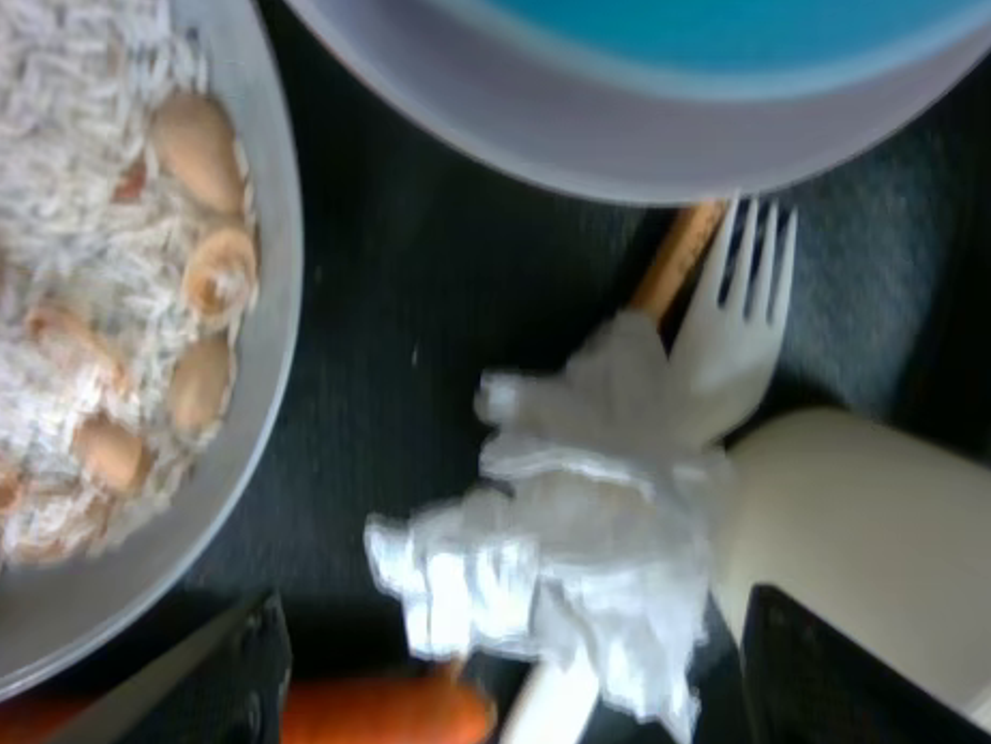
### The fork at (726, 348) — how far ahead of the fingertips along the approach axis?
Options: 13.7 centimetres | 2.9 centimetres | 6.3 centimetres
6.3 centimetres

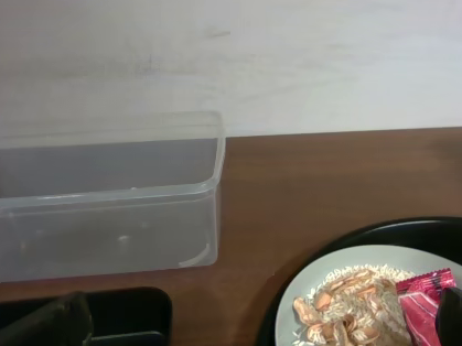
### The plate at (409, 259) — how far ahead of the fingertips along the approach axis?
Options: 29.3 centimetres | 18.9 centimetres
18.9 centimetres

